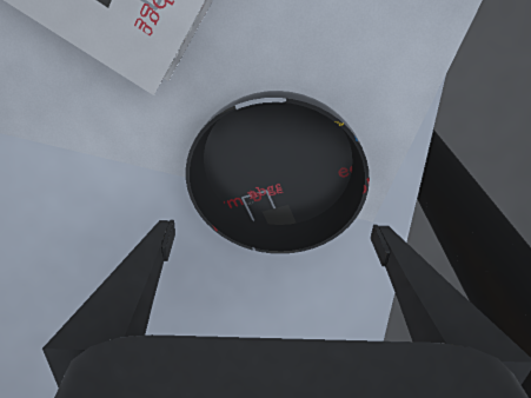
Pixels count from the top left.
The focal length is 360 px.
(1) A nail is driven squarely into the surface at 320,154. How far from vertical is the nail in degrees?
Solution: 0°
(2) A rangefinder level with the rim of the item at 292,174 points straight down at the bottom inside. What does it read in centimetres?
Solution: 1.8 centimetres
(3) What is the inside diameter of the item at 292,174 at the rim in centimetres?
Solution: 8.1 centimetres
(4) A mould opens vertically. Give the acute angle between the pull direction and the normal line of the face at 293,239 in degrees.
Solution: 84°
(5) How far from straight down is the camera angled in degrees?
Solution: 35°
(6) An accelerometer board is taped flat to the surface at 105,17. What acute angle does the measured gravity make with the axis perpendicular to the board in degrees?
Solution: 0°
